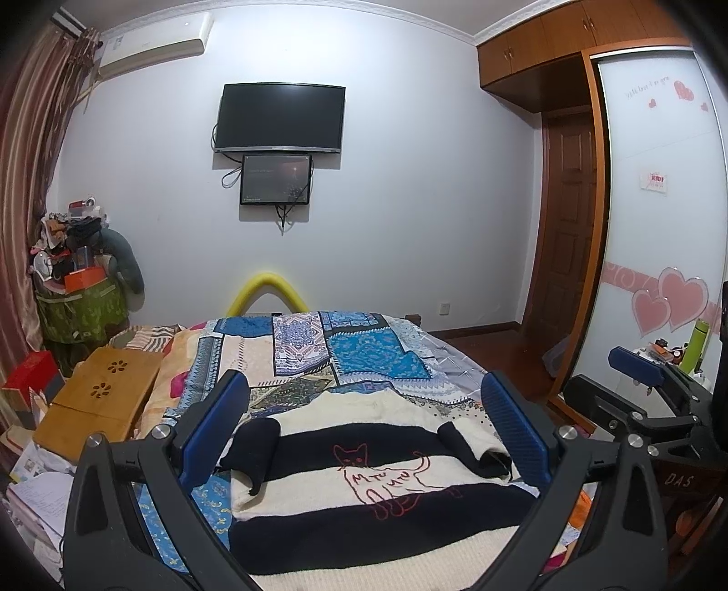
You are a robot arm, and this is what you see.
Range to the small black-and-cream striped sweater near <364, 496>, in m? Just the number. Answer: 0.3
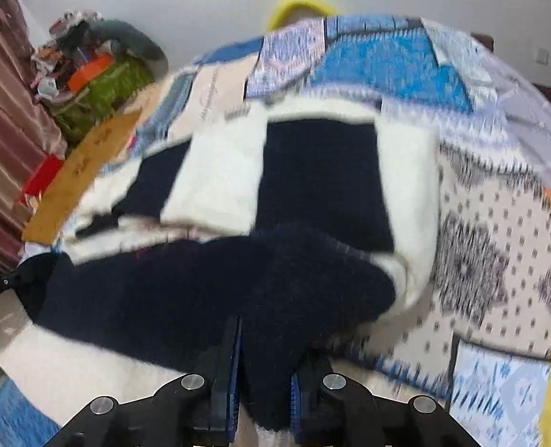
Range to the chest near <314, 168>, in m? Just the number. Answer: 0.2
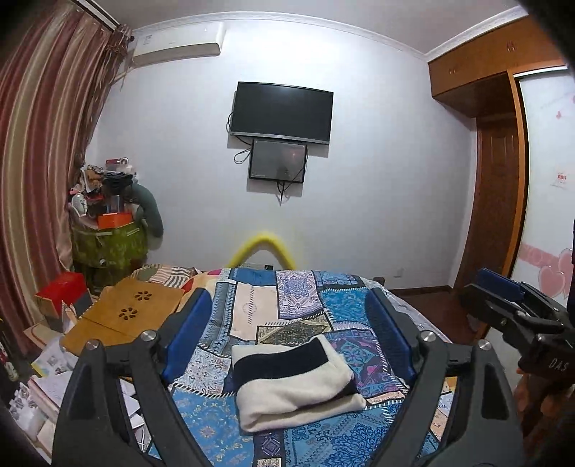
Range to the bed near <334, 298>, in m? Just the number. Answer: 0.8
